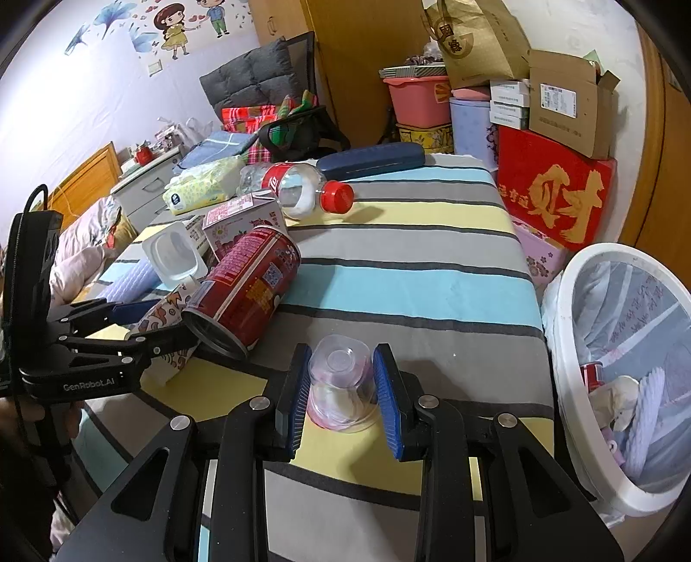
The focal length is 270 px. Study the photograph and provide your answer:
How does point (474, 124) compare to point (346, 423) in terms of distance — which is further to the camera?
point (474, 124)

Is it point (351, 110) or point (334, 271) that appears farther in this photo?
point (351, 110)

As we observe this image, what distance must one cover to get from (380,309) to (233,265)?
0.10 meters

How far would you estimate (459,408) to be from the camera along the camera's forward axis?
0.11m

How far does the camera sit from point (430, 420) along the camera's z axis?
2.65 inches

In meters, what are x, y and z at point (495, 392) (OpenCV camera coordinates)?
(0.080, 0.054, 0.112)

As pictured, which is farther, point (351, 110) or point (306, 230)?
point (351, 110)

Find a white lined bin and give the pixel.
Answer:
[605, 346]

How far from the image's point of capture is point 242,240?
0.580 feet

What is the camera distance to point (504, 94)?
49.6 cm

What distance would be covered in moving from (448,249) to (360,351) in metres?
0.13

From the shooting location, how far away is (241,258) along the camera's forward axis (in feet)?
0.53

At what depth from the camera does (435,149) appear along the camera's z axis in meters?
0.85

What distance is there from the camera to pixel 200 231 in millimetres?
230

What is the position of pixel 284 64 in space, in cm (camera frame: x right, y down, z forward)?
(-16.1, -66.4, 57.5)

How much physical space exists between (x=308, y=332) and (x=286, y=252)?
56 millimetres

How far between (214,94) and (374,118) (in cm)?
62.6

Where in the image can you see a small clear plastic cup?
(340, 376)

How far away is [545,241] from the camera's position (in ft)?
2.09
